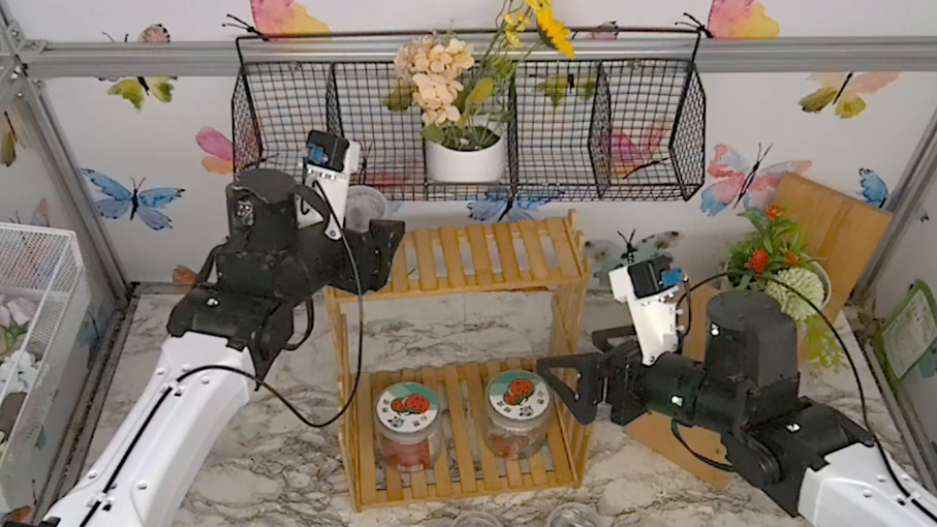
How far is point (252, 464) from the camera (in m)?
1.034
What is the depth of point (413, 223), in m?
0.825
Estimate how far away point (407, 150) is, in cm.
93.3
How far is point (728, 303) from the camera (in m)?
0.637
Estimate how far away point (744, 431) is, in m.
0.629
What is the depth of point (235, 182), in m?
0.630
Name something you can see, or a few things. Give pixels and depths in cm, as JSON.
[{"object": "white pot with flowers", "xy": [457, 94], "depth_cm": 84.4}, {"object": "small green framed sign", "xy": [907, 339], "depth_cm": 115.1}]
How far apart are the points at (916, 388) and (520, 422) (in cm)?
63.0
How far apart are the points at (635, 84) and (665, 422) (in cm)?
46.9
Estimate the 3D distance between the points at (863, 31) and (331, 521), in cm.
88.7
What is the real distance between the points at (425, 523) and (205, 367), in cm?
48.0
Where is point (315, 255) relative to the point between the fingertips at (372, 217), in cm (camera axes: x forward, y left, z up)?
-12.0, 3.9, -5.7
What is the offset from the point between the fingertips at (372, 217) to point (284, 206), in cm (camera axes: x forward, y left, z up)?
-19.9, 5.0, -2.7
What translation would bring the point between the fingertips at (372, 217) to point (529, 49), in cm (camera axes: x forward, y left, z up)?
7.4, -17.4, 20.8
